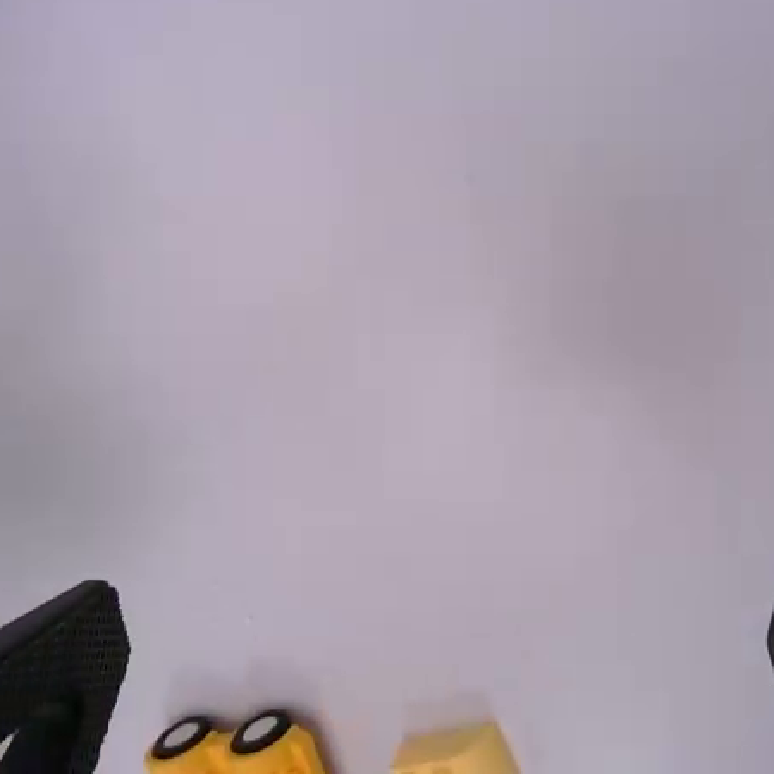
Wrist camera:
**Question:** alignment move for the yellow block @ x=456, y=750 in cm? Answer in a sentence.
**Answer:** Shift 0.6cm to the right and 19.7cm down.

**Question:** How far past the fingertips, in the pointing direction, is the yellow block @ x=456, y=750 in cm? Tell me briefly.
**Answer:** Approximately 11.5cm.

